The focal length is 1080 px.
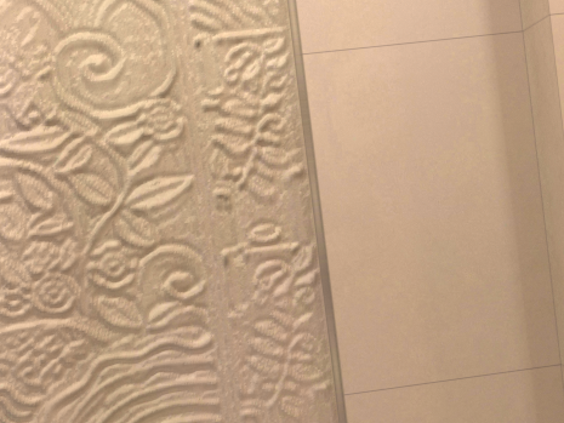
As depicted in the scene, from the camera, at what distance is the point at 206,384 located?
200cm

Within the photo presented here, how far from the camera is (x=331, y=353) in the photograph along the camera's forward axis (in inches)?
79.3

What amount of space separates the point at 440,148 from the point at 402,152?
7 cm

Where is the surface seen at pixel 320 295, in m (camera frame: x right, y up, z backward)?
(0.07, -0.16, -2.03)

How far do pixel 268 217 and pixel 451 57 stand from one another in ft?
1.50

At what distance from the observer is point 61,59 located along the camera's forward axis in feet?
6.55

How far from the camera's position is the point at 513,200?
203 centimetres

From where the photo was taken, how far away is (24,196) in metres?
1.98

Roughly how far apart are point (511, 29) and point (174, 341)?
0.86m

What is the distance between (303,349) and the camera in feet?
6.63

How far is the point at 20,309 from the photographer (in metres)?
1.98

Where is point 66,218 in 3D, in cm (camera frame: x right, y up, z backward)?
(-40, -1, -199)

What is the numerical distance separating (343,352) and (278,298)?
158 mm

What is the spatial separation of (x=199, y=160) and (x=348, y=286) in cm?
36

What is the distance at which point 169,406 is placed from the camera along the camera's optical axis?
1993 millimetres

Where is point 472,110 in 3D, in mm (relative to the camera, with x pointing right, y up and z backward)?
(360, 190, -2032)

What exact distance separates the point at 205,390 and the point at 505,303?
0.59m

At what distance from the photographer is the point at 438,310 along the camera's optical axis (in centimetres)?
202
